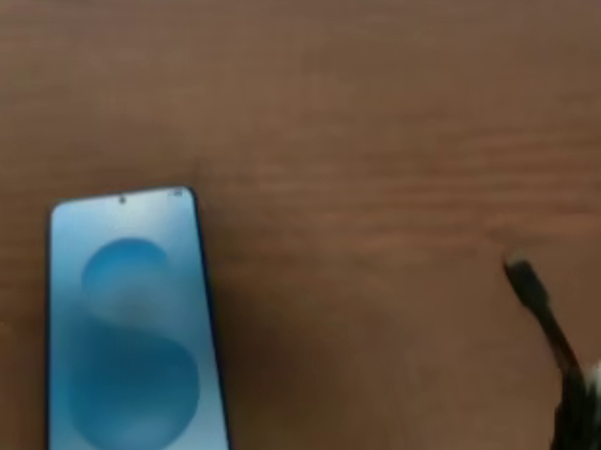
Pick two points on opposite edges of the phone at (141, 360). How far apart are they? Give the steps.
True size ≈ 7.4 cm
Edges: (47, 374), (216, 350)
Size in pixels = sqrt((216 - 47)^2 + (374 - 350)^2) = 171 px
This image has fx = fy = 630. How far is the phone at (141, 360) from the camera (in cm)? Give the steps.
Distance from the camera = focal length * true size / size in pixels = 630 * 7.4 / 171 = 27.3 cm
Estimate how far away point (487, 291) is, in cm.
31.5
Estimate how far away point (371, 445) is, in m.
0.271
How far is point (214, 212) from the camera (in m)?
0.333
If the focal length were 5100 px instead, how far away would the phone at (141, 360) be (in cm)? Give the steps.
Distance from the camera = focal length * true size / size in pixels = 5100 * 7.4 / 171 = 220.7 cm
